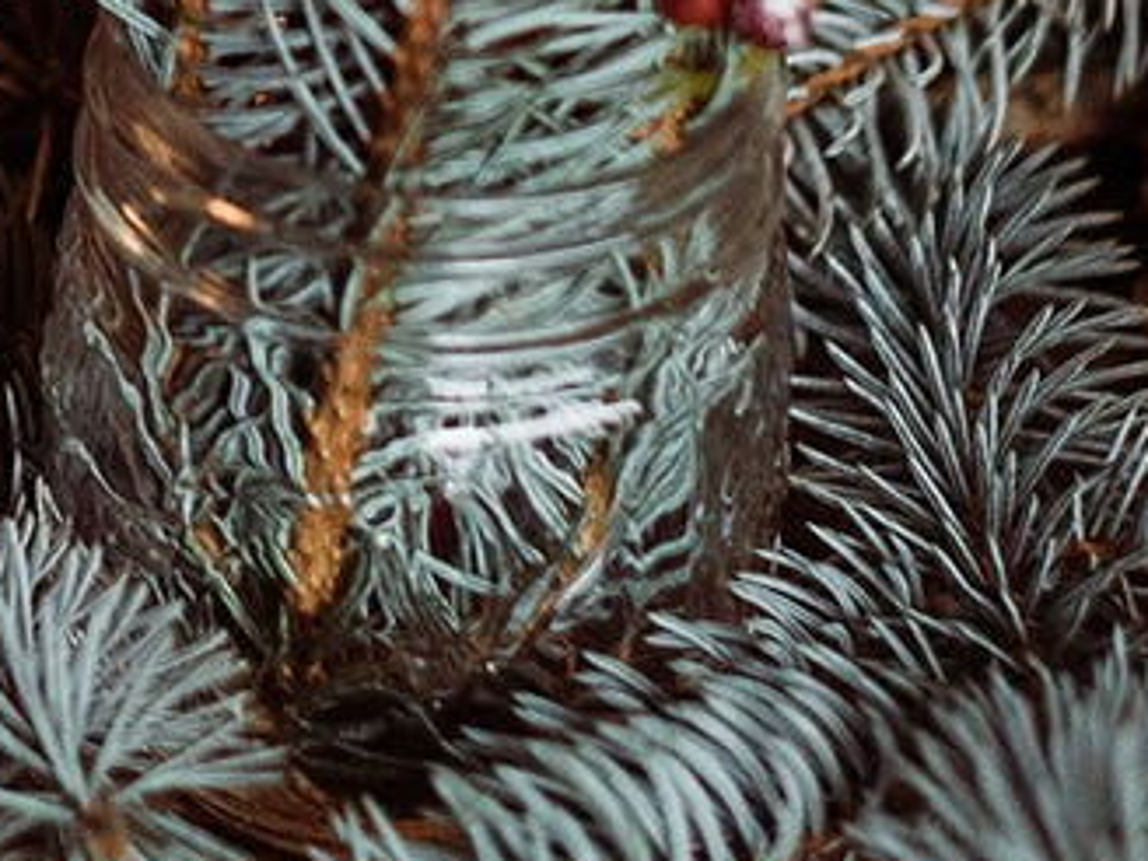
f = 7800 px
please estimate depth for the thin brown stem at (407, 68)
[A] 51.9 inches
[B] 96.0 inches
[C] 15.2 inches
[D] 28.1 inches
[D]

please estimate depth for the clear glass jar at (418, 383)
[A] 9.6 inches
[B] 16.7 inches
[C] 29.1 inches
[C]

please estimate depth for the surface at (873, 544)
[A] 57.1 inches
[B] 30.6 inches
[B]

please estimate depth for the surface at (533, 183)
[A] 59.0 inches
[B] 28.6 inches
[B]

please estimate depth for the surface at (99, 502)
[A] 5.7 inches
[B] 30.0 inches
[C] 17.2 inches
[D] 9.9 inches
[B]

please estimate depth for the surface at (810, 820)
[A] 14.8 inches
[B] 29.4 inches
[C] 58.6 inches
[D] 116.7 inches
[B]

